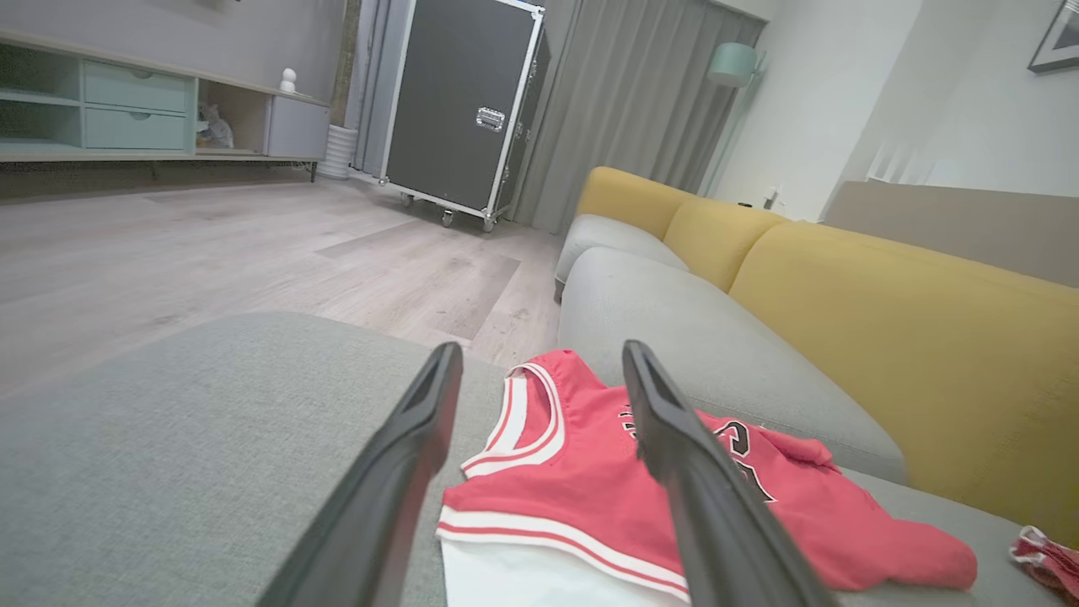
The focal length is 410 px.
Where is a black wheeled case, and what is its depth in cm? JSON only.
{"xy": [464, 110], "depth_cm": 233.7}
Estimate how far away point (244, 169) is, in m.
2.401
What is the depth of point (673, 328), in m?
0.800
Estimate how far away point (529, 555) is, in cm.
22.2
